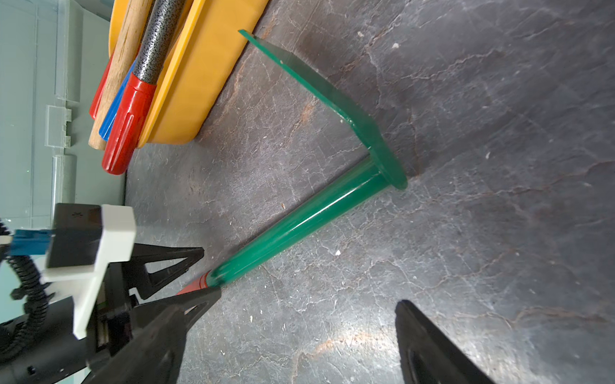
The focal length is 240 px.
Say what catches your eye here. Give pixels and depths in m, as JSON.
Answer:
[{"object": "yellow storage box", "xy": [208, 70], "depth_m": 0.235}]

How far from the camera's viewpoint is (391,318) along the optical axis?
16.9cm

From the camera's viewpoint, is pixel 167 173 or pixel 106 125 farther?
pixel 167 173

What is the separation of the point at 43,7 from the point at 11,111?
0.174 meters

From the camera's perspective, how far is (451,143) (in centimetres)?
14.9

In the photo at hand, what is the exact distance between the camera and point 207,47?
21.5cm

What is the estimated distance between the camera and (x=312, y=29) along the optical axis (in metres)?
0.207

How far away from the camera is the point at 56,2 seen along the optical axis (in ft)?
1.224

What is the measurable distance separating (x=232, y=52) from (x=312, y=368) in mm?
284

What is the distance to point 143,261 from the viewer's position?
0.245 metres

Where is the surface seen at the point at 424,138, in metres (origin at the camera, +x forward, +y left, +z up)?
(0.157, -0.072, 0.031)

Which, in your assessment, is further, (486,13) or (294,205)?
(294,205)

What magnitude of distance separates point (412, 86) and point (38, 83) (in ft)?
1.948

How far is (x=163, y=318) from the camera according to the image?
0.080 metres

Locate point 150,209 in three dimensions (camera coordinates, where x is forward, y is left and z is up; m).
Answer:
(0.427, 0.292, -0.031)

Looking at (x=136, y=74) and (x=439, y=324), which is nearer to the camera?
(x=439, y=324)

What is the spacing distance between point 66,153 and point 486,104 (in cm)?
60.9

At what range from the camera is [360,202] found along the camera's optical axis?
165 millimetres
